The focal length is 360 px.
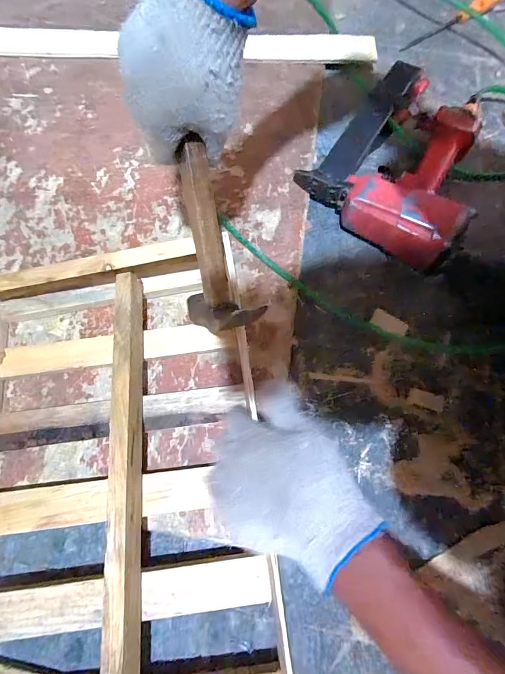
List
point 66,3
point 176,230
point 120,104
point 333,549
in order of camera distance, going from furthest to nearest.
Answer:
point 66,3, point 120,104, point 176,230, point 333,549

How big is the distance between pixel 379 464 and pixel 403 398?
0.086 metres

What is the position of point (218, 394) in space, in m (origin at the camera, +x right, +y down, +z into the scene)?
(-0.038, 0.063, 0.399)

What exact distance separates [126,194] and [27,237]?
0.488ft

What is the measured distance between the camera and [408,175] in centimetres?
49.5

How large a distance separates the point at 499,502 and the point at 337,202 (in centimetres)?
41.6

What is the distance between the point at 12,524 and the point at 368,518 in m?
0.335

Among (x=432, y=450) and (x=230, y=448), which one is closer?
(x=230, y=448)

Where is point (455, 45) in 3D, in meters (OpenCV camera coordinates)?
(0.367, -0.529, 0.652)

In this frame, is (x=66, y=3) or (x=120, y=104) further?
(x=66, y=3)

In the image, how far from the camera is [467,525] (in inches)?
15.73

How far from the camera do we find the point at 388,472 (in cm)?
41.4

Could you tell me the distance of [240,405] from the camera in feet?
1.291

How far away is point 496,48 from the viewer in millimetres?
658

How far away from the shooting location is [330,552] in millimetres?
242

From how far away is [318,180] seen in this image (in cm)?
49.6

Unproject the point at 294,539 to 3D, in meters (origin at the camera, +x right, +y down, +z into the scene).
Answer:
(0.029, 0.144, 0.259)

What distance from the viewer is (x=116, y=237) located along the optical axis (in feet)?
1.602

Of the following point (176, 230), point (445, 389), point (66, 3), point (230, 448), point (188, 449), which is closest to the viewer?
point (230, 448)

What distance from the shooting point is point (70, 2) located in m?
0.665

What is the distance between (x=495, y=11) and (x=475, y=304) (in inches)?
25.37

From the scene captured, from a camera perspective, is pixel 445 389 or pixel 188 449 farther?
pixel 445 389

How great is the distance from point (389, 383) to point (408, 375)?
1.03 inches
